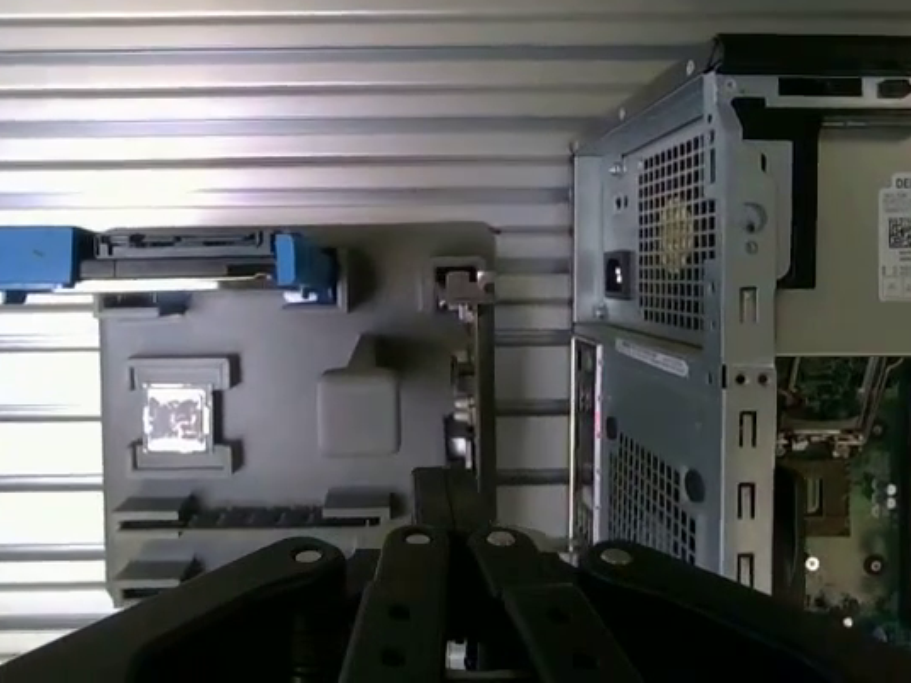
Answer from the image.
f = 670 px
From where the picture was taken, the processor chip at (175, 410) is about 35 cm away.
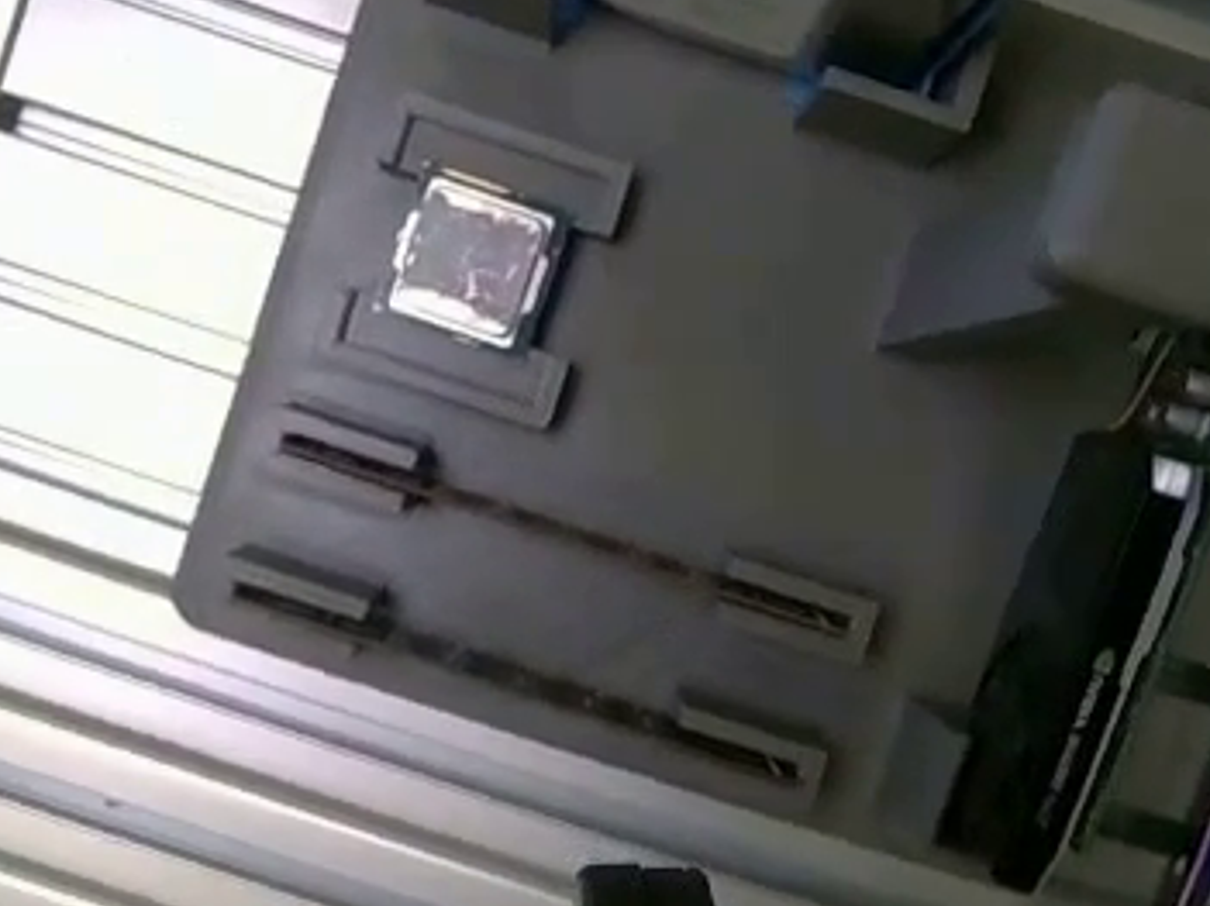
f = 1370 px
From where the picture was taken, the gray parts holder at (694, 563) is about 33 cm away.
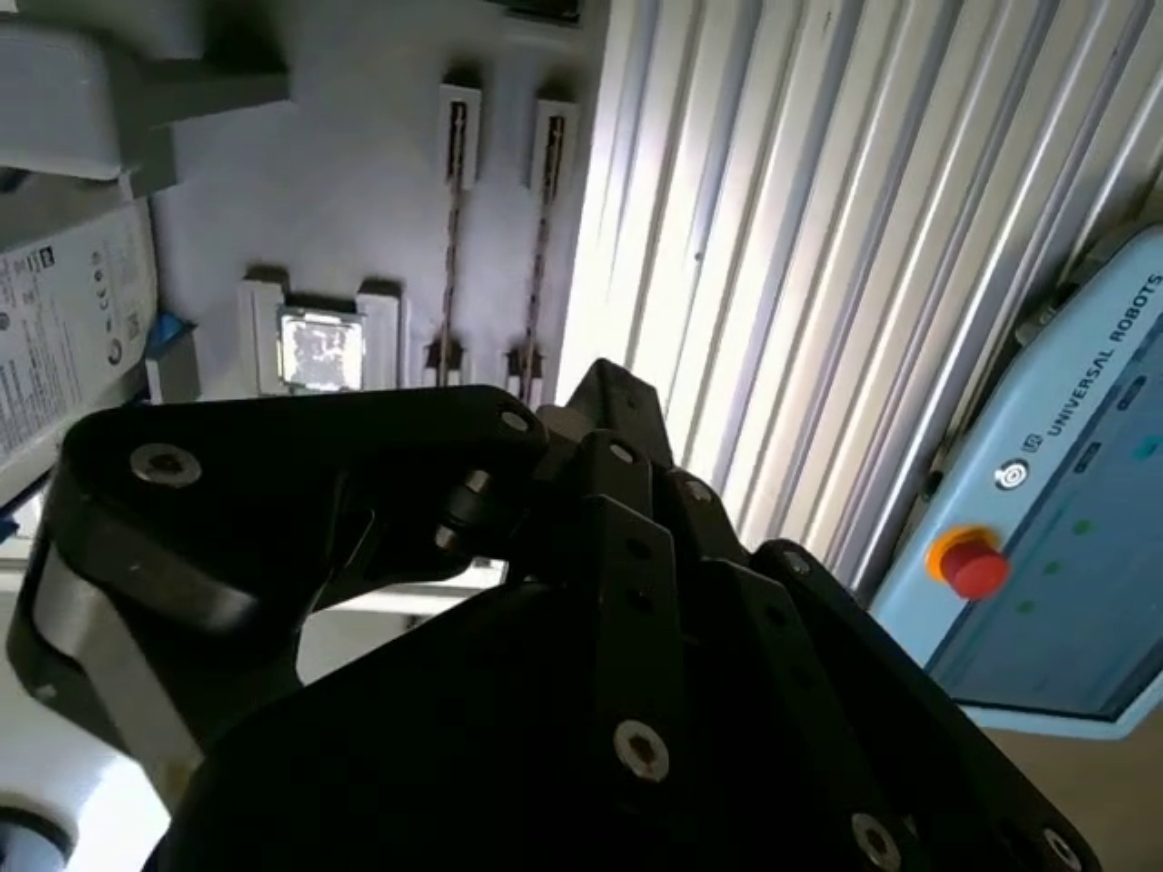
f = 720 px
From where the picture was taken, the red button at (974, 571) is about 35 cm away.
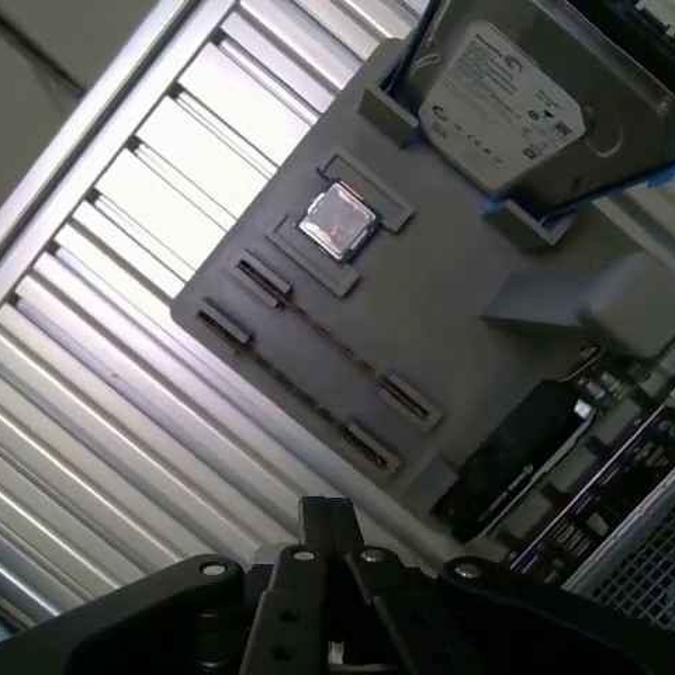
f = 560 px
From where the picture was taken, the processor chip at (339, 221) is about 31 cm away.
